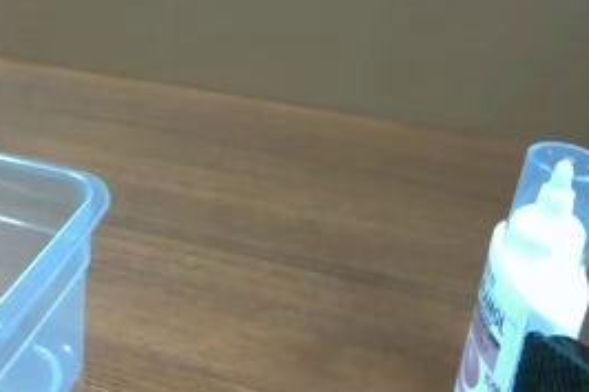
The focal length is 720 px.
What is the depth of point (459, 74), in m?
0.593
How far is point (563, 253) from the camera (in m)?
0.266
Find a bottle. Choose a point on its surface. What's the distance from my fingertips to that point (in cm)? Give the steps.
Where the fingertips would meet: pixel (188, 365), depth: about 9.5 cm
Bottle: pixel (534, 295), depth: about 26.6 cm
Ahead = object depth - fingertip depth = 26.6 - 9.5 = 17.1 cm
Right of the fingertips: about 12.9 cm
Down from the fingertips: about 3.8 cm
Total distance = sqrt(ahead^2 + right^2 + down^2) = sqrt(17.1^2 + 12.9^2 + 3.8^2) = 21.8 cm
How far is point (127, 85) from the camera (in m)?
0.669
